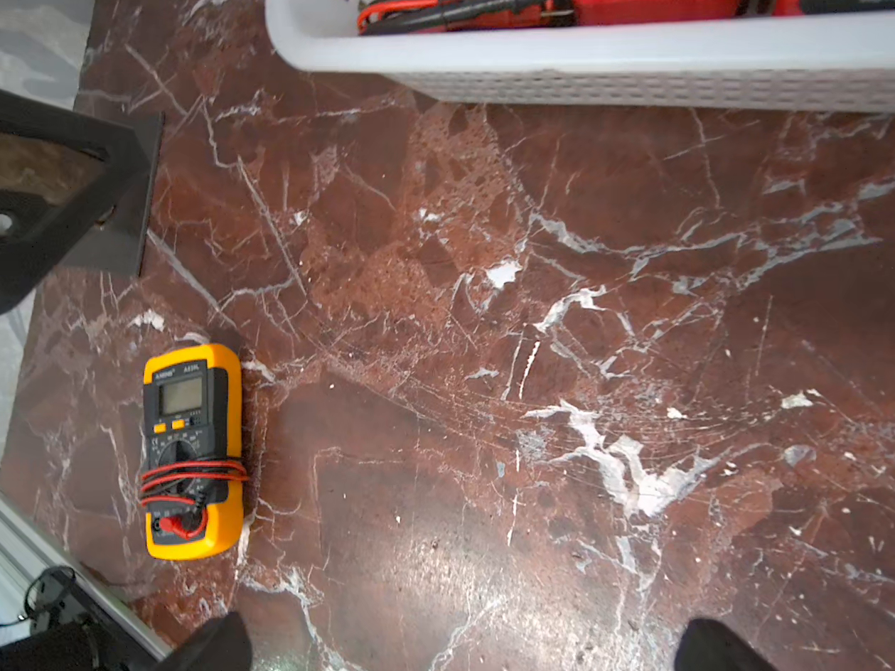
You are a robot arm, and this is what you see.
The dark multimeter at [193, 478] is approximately 7.0 centimetres in width.
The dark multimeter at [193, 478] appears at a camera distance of 33.9 centimetres.
